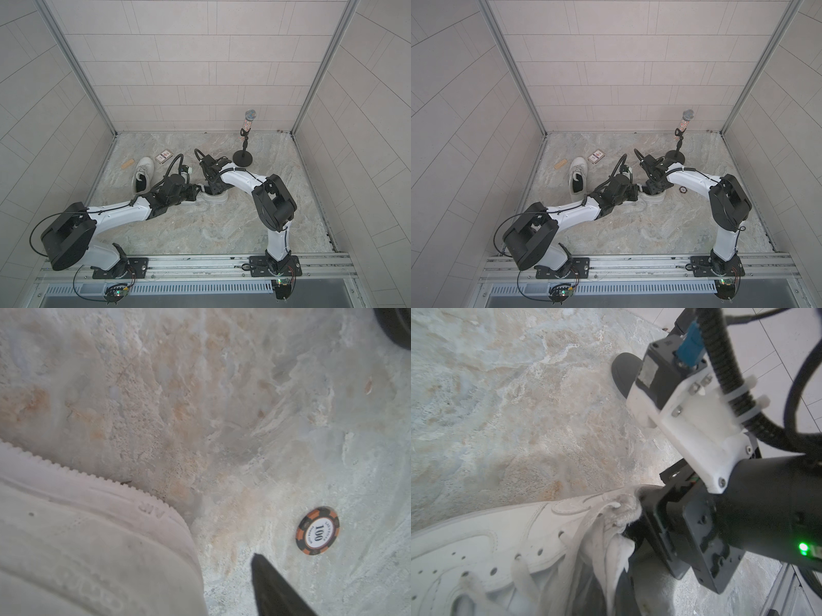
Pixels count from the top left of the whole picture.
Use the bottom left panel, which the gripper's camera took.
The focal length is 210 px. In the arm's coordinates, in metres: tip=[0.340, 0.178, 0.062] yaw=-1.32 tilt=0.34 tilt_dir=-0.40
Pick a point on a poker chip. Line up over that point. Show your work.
Poker chip: pixel (318, 530)
Going straight down, the gripper lands at: (166, 515)
Offset right in the picture ≈ 0.131 m
Offset up in the picture ≈ -0.032 m
Picture right, in the arm's axes = (cos(yaw), sin(yaw)) = (cos(-1.32), sin(-1.32)) = (0.248, -0.969)
Picture up, in the arm's axes = (-sin(yaw), cos(yaw)) = (0.969, 0.248)
Move = offset right * picture right + offset up * picture up = 0.131 * (0.248, -0.969) + (-0.032) * (0.969, 0.248) = (0.001, -0.135) m
Goal = tip + move = (0.340, 0.178) + (0.001, -0.135) = (0.341, 0.043) m
Distance to move = sqrt(0.001^2 + (-0.135)^2) = 0.135 m
Already lined up (within 0.02 m)? 0.135 >= 0.02, so no
